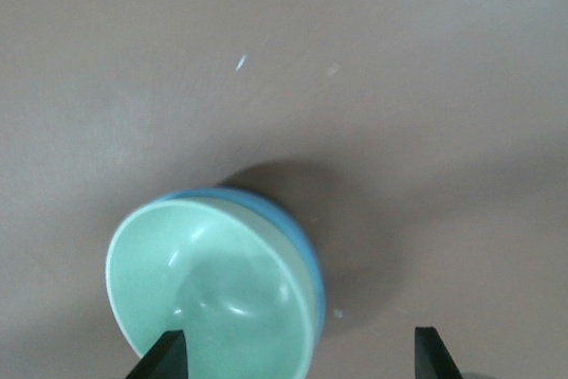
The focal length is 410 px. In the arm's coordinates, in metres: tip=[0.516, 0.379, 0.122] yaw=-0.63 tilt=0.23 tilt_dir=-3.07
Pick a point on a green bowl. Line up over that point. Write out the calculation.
Green bowl: pixel (209, 304)
Where the gripper would land: (343, 225)
Gap right in the picture ≈ -0.084 m
Gap up in the picture ≈ -0.043 m
Picture right, in the arm's axes = (cos(yaw), sin(yaw)) = (cos(-0.63), sin(-0.63)) = (0.808, -0.589)
Picture up, in the arm's axes = (-sin(yaw), cos(yaw)) = (0.589, 0.808)
Move = gap right × picture right + gap up × picture up = -0.084 × (0.808, -0.589) + (-0.043) × (0.589, 0.808) = (-0.093, 0.015) m
Goal = tip + move = (0.516, 0.379) + (-0.093, 0.015) = (0.423, 0.394) m
Length of the move = √((-0.093)² + 0.015²) = 0.094 m
Already lined up (within 0.02 m)? 0.094 ≥ 0.02, so no
